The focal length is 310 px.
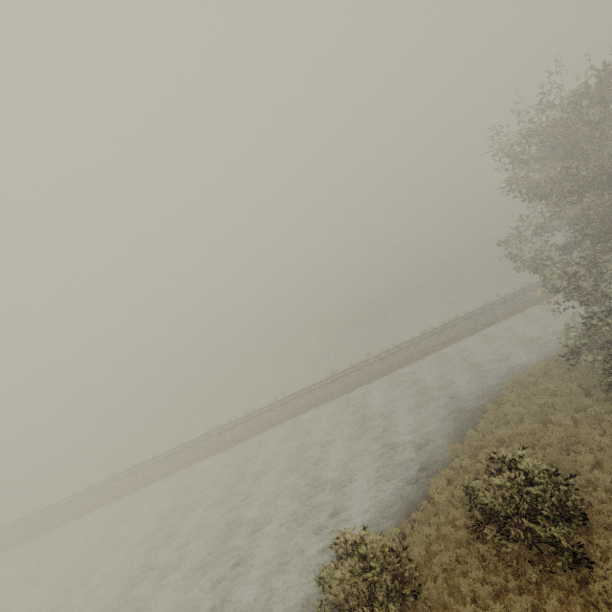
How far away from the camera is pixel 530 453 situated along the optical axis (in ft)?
43.0

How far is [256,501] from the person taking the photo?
1900cm

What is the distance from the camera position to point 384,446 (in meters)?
19.0

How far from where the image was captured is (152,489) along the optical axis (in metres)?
27.2

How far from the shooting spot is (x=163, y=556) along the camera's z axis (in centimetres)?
1758

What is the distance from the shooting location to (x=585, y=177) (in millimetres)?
12594

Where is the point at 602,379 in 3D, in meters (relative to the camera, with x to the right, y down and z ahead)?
(15.68, 3.86, 16.16)

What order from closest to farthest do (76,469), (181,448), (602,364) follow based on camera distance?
(602,364), (181,448), (76,469)

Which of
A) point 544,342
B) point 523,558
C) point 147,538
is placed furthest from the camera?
point 544,342

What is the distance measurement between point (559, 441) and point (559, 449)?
35 centimetres

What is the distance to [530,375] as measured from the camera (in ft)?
65.3

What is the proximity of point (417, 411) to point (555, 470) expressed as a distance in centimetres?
1282

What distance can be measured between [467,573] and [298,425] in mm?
18706

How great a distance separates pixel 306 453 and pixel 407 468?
832 centimetres

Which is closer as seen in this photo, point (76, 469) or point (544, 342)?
point (544, 342)

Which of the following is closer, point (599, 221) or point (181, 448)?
point (599, 221)

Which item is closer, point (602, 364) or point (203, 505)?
point (602, 364)

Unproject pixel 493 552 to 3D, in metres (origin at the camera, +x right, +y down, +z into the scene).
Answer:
(6.01, 7.88, 9.79)

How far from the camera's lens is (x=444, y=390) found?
2270 centimetres

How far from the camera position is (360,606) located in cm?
873

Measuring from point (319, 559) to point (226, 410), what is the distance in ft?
105
